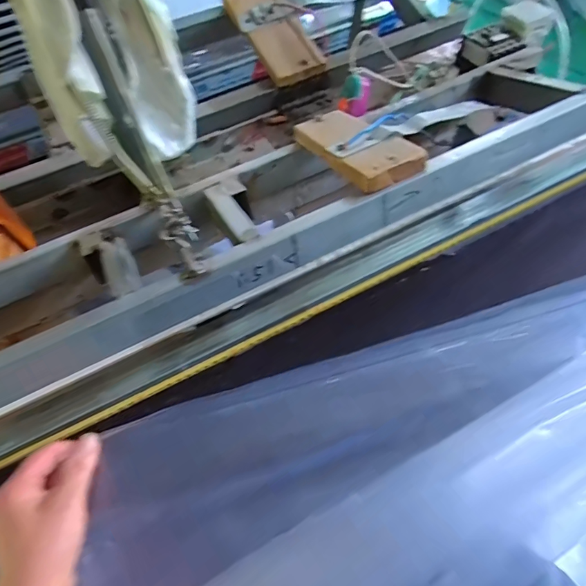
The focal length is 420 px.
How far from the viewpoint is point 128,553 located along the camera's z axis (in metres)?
0.348

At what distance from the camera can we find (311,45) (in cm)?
59.5

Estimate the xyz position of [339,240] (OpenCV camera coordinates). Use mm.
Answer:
(44, -50, 401)

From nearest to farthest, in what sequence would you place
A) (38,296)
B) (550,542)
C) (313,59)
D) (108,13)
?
(108,13), (38,296), (313,59), (550,542)

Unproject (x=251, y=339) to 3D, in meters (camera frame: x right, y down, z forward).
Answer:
(-0.043, 0.049, 0.439)

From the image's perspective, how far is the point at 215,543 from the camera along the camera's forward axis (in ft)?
1.212

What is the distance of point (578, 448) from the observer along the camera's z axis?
0.903 metres

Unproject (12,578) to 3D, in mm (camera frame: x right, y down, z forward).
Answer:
(-193, 197, 290)

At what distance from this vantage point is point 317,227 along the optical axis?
1.248 ft

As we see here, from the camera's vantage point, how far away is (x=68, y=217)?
50.7 centimetres

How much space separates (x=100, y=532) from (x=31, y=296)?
26.6 cm

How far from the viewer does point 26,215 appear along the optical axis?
0.504 meters

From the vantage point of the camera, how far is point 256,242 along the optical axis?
0.378 metres

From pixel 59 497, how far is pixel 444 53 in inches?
33.94

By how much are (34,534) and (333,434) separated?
0.247 m

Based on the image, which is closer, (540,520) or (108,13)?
(108,13)

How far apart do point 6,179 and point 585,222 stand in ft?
2.296

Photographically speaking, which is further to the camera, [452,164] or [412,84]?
[412,84]

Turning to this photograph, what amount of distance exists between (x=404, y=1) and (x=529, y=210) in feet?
1.334

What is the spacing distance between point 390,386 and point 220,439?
0.544 feet

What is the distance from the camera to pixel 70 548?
0.318 meters

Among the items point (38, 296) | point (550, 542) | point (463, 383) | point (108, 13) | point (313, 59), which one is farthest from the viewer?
point (550, 542)

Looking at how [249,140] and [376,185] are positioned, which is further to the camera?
[249,140]
